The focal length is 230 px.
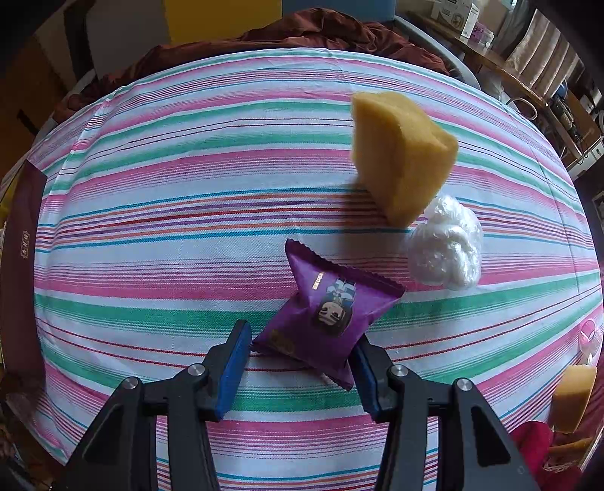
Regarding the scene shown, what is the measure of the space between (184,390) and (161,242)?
13.7 centimetres

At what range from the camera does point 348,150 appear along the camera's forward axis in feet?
0.62

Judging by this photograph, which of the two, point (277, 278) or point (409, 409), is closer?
point (409, 409)

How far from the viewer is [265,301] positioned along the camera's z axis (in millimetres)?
154

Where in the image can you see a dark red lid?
(18, 264)

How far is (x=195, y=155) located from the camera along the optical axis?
0.616 ft

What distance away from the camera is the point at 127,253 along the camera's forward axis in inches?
6.35

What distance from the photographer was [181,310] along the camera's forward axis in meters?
0.15

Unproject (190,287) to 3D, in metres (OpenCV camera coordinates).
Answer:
(-0.078, 0.019, 0.155)

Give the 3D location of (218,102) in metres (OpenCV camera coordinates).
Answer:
(-0.092, -0.185, 0.211)

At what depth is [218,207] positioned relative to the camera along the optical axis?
0.17m

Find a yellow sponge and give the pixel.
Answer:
[399, 158]

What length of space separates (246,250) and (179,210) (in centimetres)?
7.2

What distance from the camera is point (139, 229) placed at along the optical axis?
0.550ft

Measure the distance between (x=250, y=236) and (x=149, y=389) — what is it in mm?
124

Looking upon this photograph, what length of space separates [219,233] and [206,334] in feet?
0.24

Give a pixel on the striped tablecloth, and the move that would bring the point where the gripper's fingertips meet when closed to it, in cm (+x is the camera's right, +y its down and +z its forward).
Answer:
[169,189], offset (-11.6, -10.2, 4.9)

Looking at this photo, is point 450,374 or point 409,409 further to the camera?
point 450,374

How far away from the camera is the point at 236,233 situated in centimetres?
16.7
